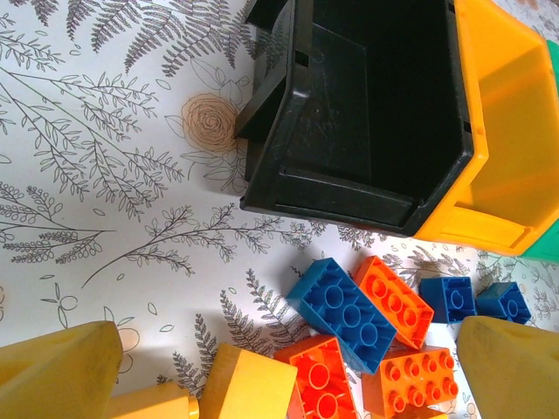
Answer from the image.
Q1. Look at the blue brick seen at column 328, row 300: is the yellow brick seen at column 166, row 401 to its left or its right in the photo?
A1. left

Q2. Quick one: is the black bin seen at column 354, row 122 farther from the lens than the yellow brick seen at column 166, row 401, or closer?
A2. farther

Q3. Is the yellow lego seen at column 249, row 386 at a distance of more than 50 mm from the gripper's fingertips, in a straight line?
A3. yes

